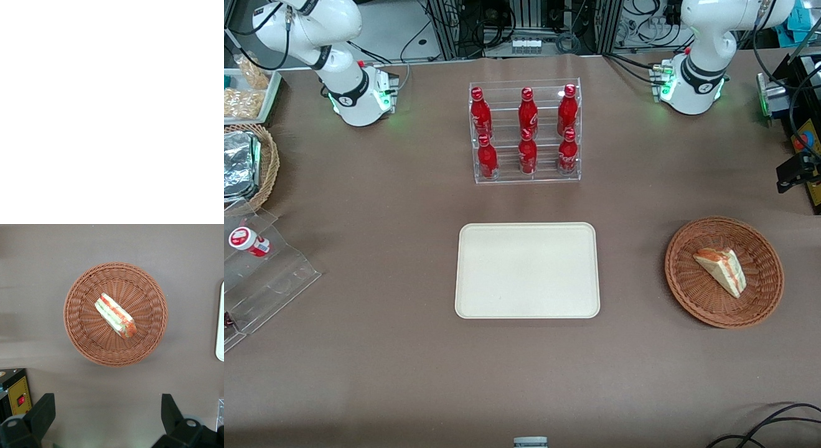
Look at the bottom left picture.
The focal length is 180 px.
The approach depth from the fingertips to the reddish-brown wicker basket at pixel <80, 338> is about 387 mm.
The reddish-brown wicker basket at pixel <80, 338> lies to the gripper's left.
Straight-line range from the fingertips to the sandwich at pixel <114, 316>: 315 mm.
